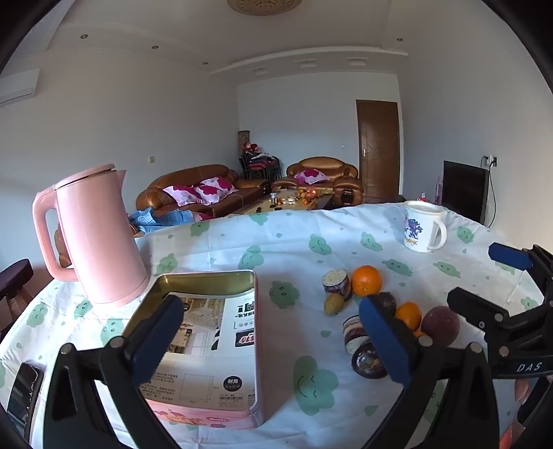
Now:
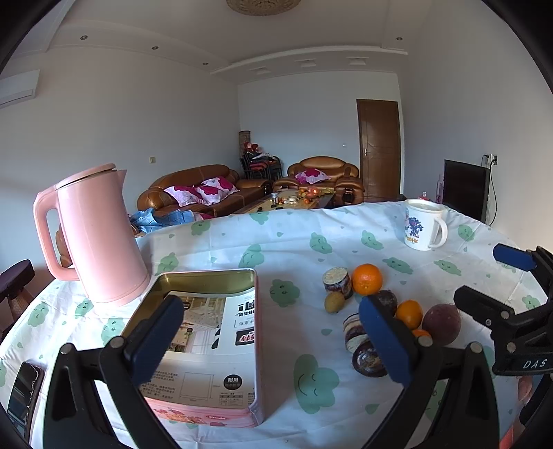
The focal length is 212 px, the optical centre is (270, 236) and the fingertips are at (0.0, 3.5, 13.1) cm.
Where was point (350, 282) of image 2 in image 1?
[350, 284]
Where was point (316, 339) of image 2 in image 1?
[316, 341]
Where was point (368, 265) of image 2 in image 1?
[368, 266]
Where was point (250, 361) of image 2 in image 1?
[250, 363]
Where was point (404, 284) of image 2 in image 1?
[403, 285]
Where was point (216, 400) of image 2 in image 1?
[216, 401]
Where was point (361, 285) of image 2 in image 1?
[361, 287]
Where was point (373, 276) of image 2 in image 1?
[373, 278]
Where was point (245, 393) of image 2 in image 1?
[245, 395]
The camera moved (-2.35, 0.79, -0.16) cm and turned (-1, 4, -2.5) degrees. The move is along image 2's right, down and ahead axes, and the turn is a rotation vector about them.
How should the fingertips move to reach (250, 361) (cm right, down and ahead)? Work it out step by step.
In image 1: (250, 363)
Lens distortion: too large to triangulate
Estimated depth ≈ 19.4 cm
Right of the camera ≈ -2.1 cm
Down from the camera ≈ 13.1 cm
Offset = (right, down, depth) - fingertips = (-2.1, 13.1, 19.4) - (0.0, 3.5, 13.1) = (-2.1, 9.6, 6.3) cm
Between the fingers? no
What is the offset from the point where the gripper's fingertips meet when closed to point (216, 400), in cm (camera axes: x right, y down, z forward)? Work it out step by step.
In image 1: (216, 401)
Lens distortion: too large to triangulate
Estimated depth ≈ 14.9 cm
Right of the camera ≈ -5.1 cm
Down from the camera ≈ 15.3 cm
Offset = (right, down, depth) - fingertips = (-5.1, 15.3, 14.9) - (0.0, 3.5, 13.1) = (-5.1, 11.8, 1.8) cm
Between the fingers? no
